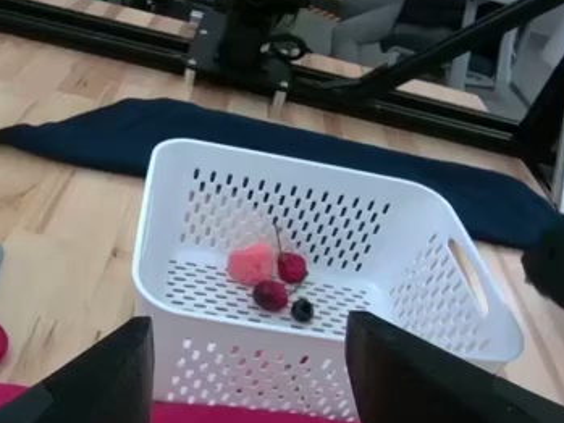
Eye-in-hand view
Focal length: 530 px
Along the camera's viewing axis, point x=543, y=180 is 26 inches out.
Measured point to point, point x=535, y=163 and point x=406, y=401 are 26 inches apart.
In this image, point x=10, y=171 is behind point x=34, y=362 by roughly 5 inches.
